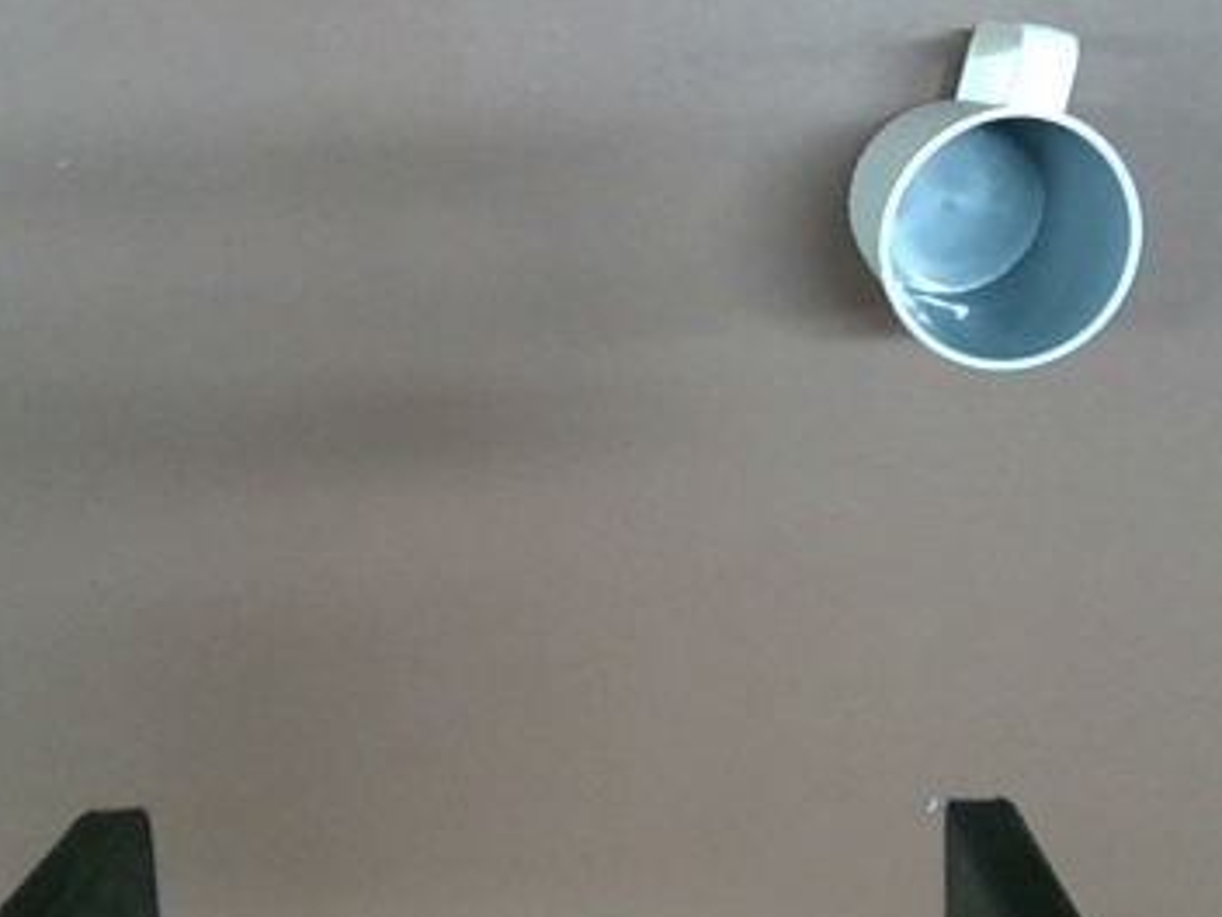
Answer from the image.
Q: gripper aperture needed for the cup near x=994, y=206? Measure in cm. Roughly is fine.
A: roughly 9 cm
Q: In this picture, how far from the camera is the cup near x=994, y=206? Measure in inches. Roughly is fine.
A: Its depth is about 19 in.
